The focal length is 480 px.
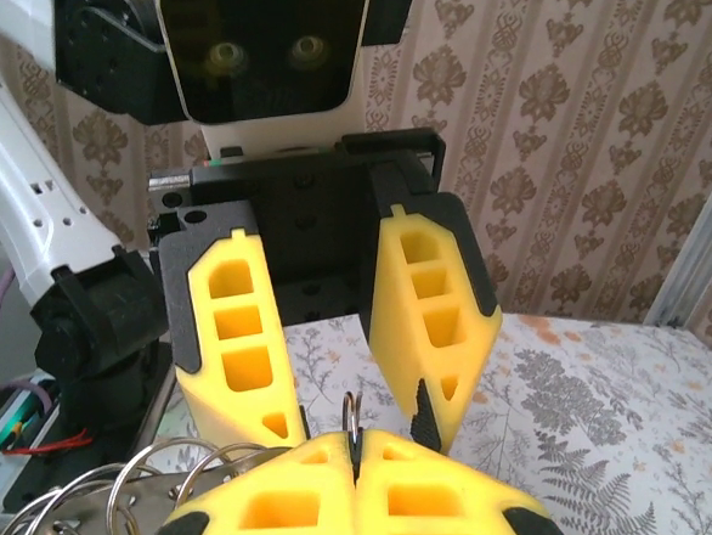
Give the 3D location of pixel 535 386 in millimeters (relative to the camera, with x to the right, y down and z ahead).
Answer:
(205, 136, 542)

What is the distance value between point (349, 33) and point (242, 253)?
6.1 centimetres

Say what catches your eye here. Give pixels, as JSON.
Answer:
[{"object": "small silvery split ring", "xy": [351, 411]}]

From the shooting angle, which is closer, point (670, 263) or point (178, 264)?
point (178, 264)

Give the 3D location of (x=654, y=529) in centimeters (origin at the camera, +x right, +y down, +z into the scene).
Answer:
(25.0, 22.0, 39.4)

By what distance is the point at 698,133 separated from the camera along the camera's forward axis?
66.3 centimetres

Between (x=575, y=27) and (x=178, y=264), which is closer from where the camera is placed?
(x=178, y=264)

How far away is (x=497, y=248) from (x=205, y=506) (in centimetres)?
70.4

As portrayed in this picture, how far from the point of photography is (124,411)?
0.383 m

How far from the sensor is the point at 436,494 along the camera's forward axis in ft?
0.233

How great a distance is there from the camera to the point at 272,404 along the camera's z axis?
4.17 inches

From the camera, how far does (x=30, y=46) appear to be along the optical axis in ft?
0.881

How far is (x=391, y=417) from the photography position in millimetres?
464

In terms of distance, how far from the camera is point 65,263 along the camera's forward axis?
323 millimetres

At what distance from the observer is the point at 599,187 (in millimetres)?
691

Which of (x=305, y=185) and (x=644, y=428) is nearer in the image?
(x=305, y=185)

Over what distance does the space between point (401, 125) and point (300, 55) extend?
1.748 ft

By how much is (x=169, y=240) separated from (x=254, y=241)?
0.023 m
